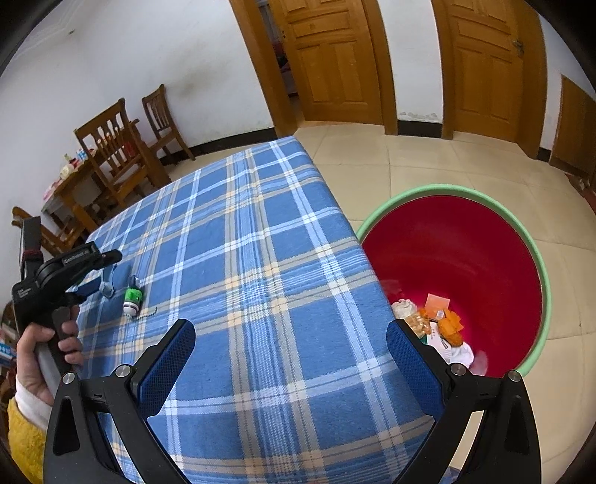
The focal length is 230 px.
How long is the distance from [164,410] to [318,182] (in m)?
0.283

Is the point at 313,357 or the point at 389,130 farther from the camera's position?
the point at 389,130

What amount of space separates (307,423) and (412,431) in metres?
0.064

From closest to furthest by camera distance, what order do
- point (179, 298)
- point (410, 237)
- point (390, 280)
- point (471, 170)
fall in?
point (179, 298), point (410, 237), point (390, 280), point (471, 170)

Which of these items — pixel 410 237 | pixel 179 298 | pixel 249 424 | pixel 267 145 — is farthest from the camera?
pixel 267 145

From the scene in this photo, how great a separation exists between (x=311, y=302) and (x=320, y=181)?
159mm

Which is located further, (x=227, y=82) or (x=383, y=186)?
(x=227, y=82)

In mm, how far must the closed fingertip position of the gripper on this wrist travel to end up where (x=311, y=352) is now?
33

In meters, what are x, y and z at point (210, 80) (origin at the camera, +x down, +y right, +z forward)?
(-1.469, -0.696, 1.433)

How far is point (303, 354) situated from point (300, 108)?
2.386 metres

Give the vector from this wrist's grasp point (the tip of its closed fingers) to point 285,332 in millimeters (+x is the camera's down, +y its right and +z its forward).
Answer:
(19, -6, 28)

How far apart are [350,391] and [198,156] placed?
8.299 ft

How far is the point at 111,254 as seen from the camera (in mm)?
228

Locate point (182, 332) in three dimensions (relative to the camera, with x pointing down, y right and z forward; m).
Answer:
(0.037, -0.052, 0.096)

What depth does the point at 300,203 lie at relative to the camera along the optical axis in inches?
9.72

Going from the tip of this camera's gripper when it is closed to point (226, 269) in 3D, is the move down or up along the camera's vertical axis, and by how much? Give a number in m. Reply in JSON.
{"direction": "up", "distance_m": 0.023}

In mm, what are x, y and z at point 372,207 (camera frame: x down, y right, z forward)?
(-222, 371, 1016)

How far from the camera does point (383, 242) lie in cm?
27.8

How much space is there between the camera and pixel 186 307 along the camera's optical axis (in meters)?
0.196

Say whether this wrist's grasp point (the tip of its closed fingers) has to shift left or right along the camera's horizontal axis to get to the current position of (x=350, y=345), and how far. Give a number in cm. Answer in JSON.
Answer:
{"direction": "right", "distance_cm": 3.6}

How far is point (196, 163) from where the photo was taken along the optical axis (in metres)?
2.018

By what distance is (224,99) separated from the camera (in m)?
1.578

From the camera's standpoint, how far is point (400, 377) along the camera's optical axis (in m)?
0.115

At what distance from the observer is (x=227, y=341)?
16.3 cm

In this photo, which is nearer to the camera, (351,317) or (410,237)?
(351,317)

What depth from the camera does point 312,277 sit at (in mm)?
182

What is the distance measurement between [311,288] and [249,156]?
0.291 meters
